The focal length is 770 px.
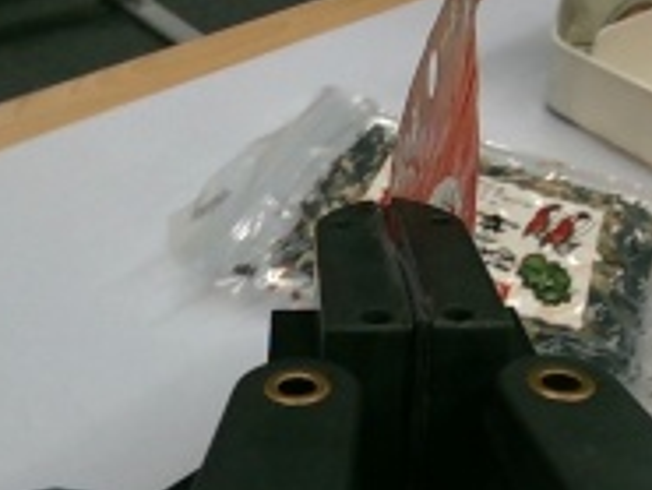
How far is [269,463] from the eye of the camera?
2.58 inches

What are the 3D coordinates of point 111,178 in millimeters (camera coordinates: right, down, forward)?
(-118, -36, 424)

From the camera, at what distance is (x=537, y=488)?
67 millimetres

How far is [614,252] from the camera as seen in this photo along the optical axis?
385 millimetres

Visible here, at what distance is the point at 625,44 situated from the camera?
479 millimetres

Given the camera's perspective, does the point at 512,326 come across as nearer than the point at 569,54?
Yes

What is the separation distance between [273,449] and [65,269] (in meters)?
0.324

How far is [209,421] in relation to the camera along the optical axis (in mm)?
308

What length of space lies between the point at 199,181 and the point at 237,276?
0.093 meters

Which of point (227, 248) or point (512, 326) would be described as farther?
point (227, 248)

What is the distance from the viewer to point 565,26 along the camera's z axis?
474 mm

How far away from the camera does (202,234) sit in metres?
0.365

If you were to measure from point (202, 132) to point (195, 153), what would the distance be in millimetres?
22

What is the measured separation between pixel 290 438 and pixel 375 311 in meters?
0.024

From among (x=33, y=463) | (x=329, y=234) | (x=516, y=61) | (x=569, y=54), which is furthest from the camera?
(x=516, y=61)

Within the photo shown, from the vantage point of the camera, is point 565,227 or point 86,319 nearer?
point 86,319

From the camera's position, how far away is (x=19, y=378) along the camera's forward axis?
31.7cm

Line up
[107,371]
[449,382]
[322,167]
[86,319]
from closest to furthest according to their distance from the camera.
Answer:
[449,382], [107,371], [86,319], [322,167]

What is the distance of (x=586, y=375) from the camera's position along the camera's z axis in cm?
7.9

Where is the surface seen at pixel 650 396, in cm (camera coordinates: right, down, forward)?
(13.9, 6.5, 32.1)

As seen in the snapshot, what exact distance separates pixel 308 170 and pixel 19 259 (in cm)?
15.4

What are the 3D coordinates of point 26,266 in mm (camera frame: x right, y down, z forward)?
(-144, 11, 368)
